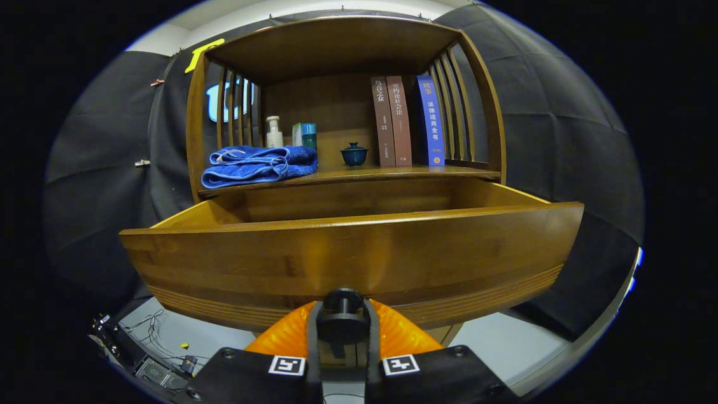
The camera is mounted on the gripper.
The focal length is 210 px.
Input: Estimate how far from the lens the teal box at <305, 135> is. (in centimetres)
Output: 49.8cm.
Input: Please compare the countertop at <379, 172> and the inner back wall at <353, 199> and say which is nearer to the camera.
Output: The countertop.
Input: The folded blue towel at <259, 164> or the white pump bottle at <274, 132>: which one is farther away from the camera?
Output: The white pump bottle.
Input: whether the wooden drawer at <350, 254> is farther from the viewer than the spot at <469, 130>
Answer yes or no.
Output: No.
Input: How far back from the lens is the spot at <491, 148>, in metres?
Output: 0.299m.
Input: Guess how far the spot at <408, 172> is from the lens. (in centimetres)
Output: 29.7cm.
